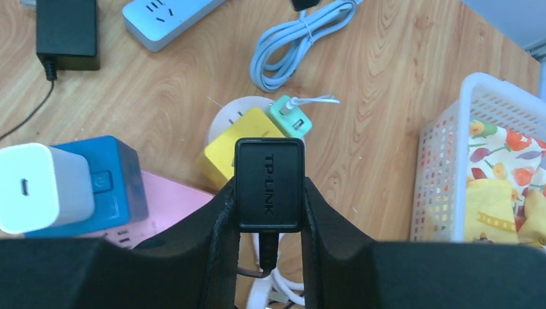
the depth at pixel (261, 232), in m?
0.116
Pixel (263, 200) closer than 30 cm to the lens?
Yep
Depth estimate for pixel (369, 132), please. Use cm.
40.5
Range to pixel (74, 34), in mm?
276
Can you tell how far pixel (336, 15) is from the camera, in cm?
38.8
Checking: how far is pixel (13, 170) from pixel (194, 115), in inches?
7.2
